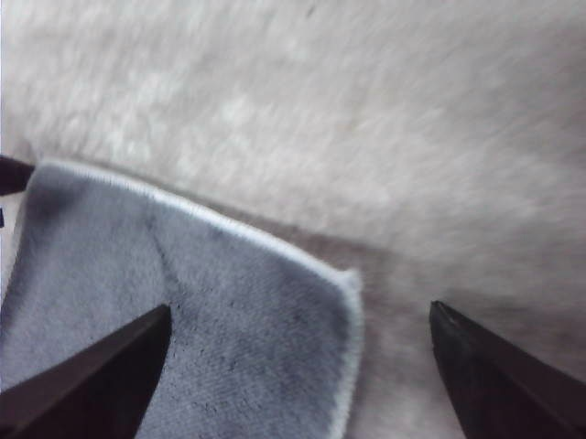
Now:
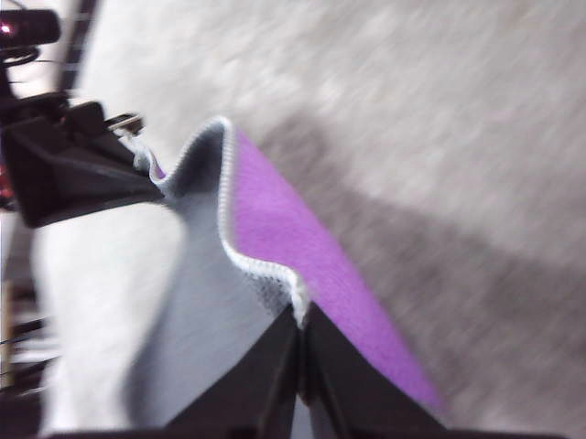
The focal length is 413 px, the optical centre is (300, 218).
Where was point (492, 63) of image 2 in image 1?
[332, 164]
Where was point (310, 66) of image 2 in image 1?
[165, 138]
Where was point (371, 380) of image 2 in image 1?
on the gripper
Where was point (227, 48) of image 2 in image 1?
[69, 102]
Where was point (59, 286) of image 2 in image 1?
out of view
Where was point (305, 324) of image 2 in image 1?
on the gripper
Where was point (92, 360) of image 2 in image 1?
out of view
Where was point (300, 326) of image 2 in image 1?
on the gripper
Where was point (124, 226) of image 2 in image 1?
out of view
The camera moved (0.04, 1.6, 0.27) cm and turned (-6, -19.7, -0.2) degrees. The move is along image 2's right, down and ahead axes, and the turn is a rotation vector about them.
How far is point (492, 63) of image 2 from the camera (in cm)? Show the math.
Same point in image 1: (332, 164)
Lens distortion: small
Corrected for the turn = (332, 164) rotated by (6, 19.7, 0.2) degrees = (488, 112)
Disparity in y = 112 − 63 = 49 px
Pixels from centre = 112 − 218 = -106 px
Depth = (focal length × move down − pixels from centre × move ahead) / disparity = (413 × 1.6 − (-106) × 0.27) / 49 = (660.8 − (-28.62)) / 49 = 689.42 / 49 = 14.1 cm
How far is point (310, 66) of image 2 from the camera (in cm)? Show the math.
Same point in image 1: (165, 138)
Lens distortion: small
Corrected for the turn = (165, 138) rotated by (6, 19.7, 0.2) degrees = (311, 97)
Disparity in y = 97 − 66 = 31 px
Pixels from centre = 97 − 218 = -121 px
Depth = (focal length × move down − pixels from centre × move ahead) / disparity = (413 × 1.6 − (-121) × 0.27) / 31 = (660.8 − (-32.67)) / 31 = 693.47 / 31 = 22.4 cm
